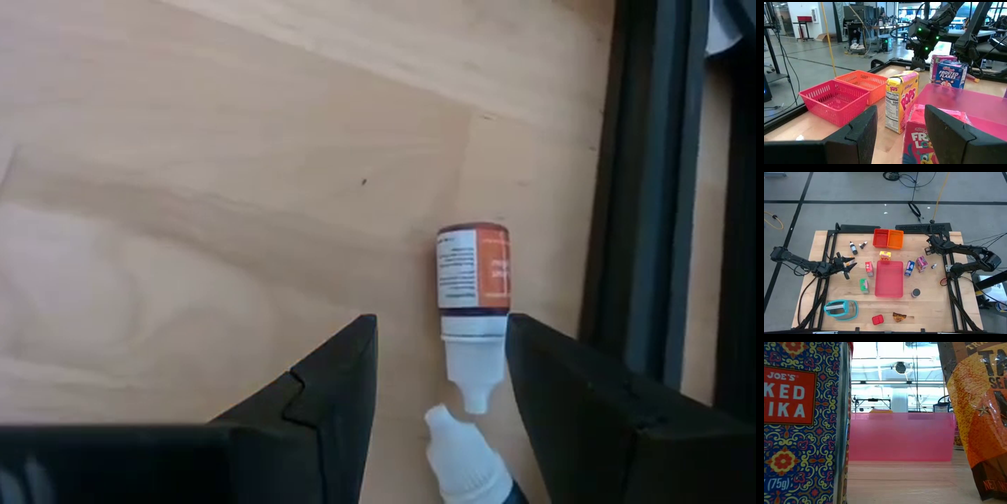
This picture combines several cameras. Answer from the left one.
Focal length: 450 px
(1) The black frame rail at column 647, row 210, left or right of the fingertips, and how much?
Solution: Estimate: 6.3 cm right.
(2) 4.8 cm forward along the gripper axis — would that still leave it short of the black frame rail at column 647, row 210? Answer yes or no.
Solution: no
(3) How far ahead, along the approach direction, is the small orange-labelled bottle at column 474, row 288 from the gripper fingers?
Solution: Close to 0.9 cm.
